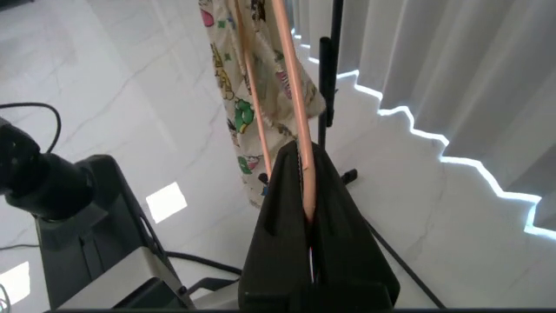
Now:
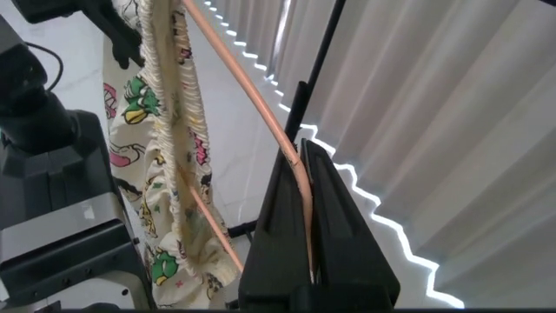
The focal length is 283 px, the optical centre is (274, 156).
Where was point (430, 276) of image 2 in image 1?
[531, 211]
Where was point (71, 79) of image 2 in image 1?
[105, 100]
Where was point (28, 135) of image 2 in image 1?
[46, 206]
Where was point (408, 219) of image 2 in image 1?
[488, 152]
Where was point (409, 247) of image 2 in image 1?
[497, 184]
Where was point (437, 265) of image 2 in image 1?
[539, 198]
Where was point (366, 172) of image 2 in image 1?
[425, 111]
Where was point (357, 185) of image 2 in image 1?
[415, 127]
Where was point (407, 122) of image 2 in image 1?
[465, 39]
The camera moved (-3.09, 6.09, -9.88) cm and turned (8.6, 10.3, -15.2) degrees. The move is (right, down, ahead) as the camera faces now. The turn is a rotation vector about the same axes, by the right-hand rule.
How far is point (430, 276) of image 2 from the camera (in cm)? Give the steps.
Same point in image 1: (531, 211)
Lens distortion: too large to triangulate
Estimated depth ≈ 121.9 cm
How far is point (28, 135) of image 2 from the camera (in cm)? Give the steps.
Same point in image 1: (46, 206)
Lens distortion: small
With the camera's turn undone = (46, 206) rotated by (-8.6, -10.3, 15.2) degrees = (-74, 181)
Parallax in x = -74 − 28 = -102 px
Pixels from centre = -74 − 274 = -348 px
Depth = (focal length × move right − pixels from centre × move ahead) ÷ parallax = (283 × (-3.09) − (-348) × (-9.88)) ÷ (-102) = (-874.47 − 3438.24) ÷ (-102) = -4312.71 ÷ (-102) = 42.3 cm
